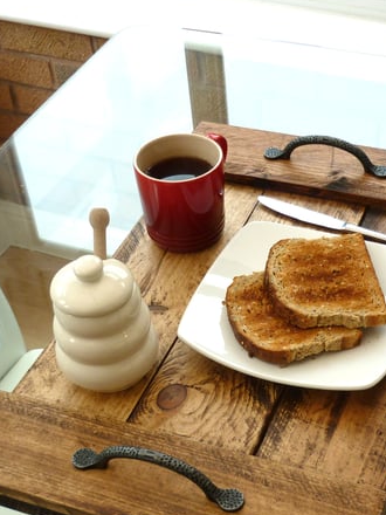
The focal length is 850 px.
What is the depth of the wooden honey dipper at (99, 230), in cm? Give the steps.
Edge pixels: (101, 207), (101, 259)
Real size: about 5.4 cm
Apparent size = 259 - 207 = 52 px
Distance from the camera = focal length * real size / apparent size = 850 * 5.4 / 52 = 88.3 cm
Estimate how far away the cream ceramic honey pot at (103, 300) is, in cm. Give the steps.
Edge pixels: (90, 211), (140, 380)
Real size: about 17.8 cm
Apparent size = sqrt((140 - 90)^2 + (380 - 211)^2) = 176 px
Distance from the camera = focal length * real size / apparent size = 850 * 17.8 / 176 = 86.0 cm
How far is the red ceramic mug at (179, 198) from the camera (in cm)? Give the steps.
Edge pixels: (180, 133), (180, 252)
Real size: about 14.7 cm
Apparent size = 252 - 133 = 119 px
Distance from the camera = focal length * real size / apparent size = 850 * 14.7 / 119 = 105.0 cm
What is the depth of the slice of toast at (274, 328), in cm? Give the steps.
Edge pixels: (233, 278), (351, 348)
Real size: about 14.8 cm
Apparent size = sqrt((351 - 233)^2 + (348 - 278)^2) = 137 px
Distance from the camera = focal length * real size / apparent size = 850 * 14.8 / 137 = 91.8 cm
